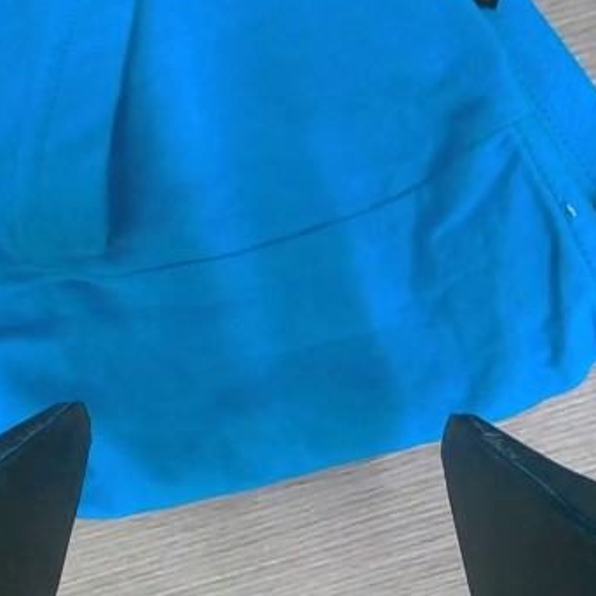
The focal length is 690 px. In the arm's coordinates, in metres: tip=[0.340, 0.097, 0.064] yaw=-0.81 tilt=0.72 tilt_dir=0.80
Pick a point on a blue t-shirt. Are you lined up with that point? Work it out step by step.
Blue t-shirt: pixel (290, 197)
Spot straight below the gripper: (270, 382)
Gap right in the picture ≈ 0.005 m
Gap up in the picture ≈ 0.052 m
Picture right, in the arm's axes = (cos(yaw), sin(yaw)) = (cos(-0.81), sin(-0.81)) = (0.689, -0.724)
Picture up, in the arm's axes = (-sin(yaw), cos(yaw)) = (0.724, 0.689)
Move = gap right · picture right + gap up · picture up = 0.005 · (0.689, -0.724) + 0.052 · (0.724, 0.689) = (0.041, 0.032) m
Target = tip + move = (0.340, 0.097) + (0.041, 0.032) = (0.381, 0.129) m
Length of the move = √(0.041² + 0.032²) = 0.052 m
Lined up (within 0.02 m)? 0.052 ≥ 0.02, so no
